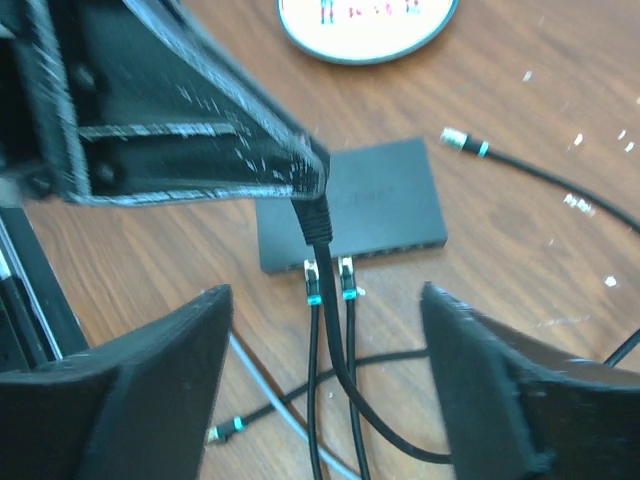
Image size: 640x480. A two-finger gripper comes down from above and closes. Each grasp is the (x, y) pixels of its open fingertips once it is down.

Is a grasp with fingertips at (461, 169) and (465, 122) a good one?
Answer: Yes

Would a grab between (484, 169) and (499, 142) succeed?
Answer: No

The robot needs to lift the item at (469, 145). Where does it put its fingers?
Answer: [[459, 159], [473, 132]]

